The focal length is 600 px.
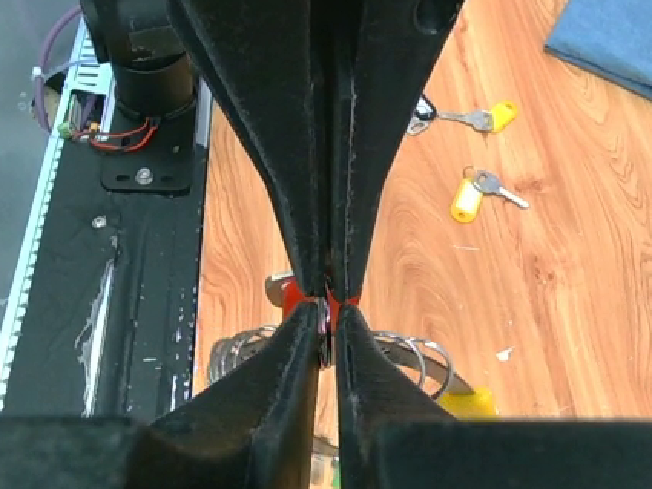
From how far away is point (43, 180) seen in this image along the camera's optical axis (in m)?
0.484

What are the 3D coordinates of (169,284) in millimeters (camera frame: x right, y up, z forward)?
(-116, -30, 449)

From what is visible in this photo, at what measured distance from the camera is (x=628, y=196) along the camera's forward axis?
533mm

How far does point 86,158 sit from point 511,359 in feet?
1.227

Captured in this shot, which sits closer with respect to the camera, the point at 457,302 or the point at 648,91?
the point at 457,302

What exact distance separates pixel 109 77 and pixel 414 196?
0.297 metres

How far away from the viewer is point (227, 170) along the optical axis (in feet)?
1.665

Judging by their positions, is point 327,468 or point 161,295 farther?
point 161,295

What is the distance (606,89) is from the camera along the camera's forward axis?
605 millimetres

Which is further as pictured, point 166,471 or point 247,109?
point 247,109

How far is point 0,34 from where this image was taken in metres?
0.565

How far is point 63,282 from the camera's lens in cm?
43.9

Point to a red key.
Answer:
(281, 290)

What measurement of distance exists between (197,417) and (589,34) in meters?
0.665

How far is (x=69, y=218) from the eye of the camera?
0.467 m

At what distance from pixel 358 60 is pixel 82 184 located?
1.444ft

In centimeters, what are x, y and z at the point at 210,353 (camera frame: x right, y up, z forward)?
(-7.9, -7.5, 41.8)

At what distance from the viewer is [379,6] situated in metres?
0.084
